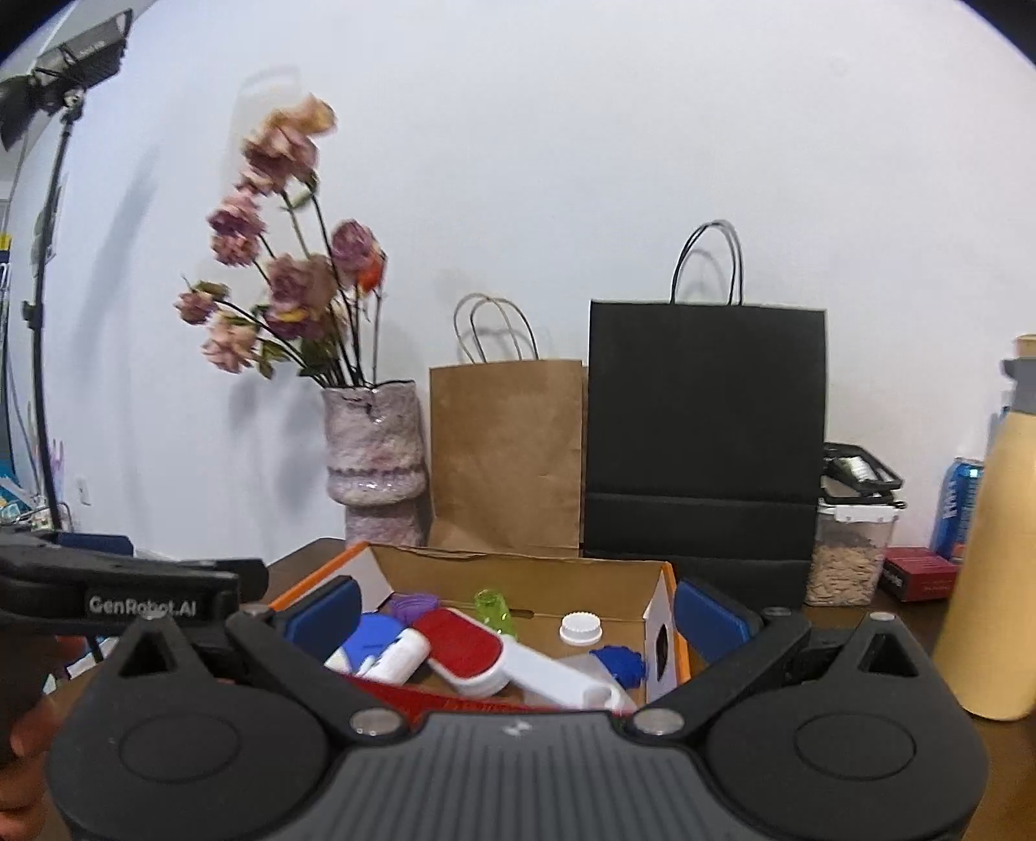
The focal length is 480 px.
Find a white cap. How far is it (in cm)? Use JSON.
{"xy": [581, 626], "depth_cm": 43.8}
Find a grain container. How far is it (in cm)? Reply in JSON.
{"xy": [849, 557], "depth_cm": 43.5}
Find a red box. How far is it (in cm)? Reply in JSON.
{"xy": [920, 573], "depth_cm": 40.9}
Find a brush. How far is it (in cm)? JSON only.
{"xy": [460, 641], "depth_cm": 36.2}
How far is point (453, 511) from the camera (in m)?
0.61
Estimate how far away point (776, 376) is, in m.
0.42
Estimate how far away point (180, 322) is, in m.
0.78
